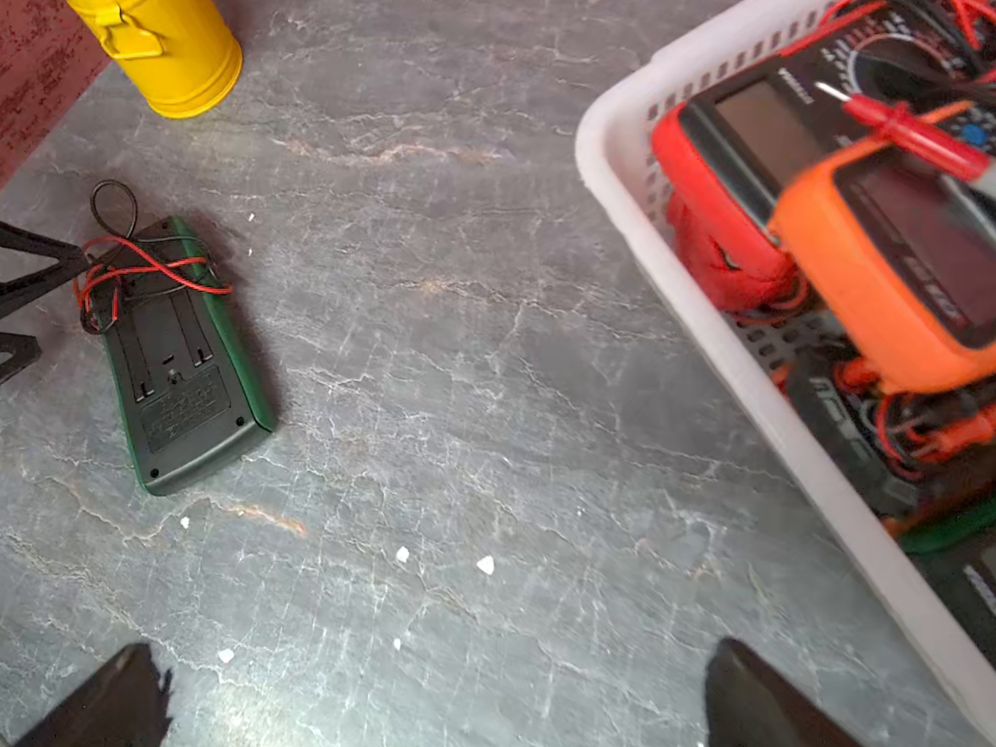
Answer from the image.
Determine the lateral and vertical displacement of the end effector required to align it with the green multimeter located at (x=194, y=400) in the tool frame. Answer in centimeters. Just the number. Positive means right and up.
-14.6, -9.5
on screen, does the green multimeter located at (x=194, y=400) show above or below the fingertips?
above
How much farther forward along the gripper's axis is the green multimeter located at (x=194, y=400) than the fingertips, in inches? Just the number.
9.6
